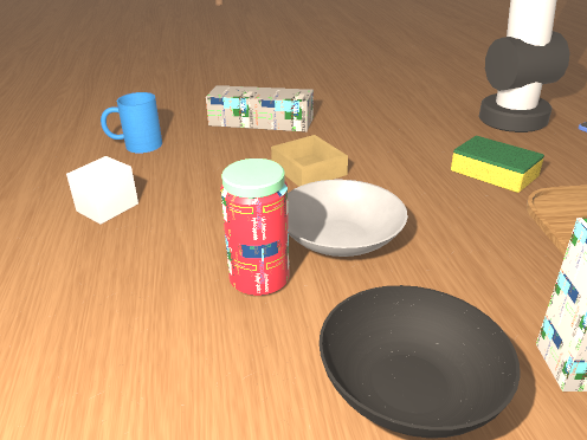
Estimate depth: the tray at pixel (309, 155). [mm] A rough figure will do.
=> 960
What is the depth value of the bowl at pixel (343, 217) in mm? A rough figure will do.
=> 787
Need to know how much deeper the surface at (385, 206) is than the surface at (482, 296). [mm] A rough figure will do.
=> 118
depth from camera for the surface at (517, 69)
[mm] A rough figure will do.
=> 965
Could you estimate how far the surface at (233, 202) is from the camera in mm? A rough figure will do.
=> 578
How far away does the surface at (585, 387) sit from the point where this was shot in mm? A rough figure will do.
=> 532
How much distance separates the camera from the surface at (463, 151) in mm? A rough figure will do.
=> 881
